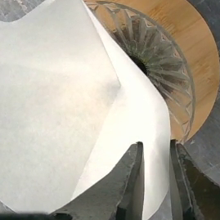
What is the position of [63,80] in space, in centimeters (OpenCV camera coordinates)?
(-2.1, -1.4, 17.3)

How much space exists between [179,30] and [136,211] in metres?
0.150

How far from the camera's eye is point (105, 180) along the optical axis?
103 millimetres

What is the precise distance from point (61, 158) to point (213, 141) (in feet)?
0.655

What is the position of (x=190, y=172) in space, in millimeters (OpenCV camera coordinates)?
(25, 19, 107)

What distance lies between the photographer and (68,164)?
175 mm

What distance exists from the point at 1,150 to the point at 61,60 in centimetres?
4.9

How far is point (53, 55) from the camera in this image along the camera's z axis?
16.4 centimetres

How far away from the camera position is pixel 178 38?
0.223 meters

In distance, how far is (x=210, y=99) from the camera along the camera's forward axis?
230 mm

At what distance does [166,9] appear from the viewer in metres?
0.221

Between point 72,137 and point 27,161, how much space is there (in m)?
0.023

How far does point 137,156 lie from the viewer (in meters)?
0.126

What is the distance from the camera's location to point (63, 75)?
0.566ft

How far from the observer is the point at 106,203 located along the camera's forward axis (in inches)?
3.37

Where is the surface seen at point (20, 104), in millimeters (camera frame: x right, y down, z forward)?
(-40, -3, 170)
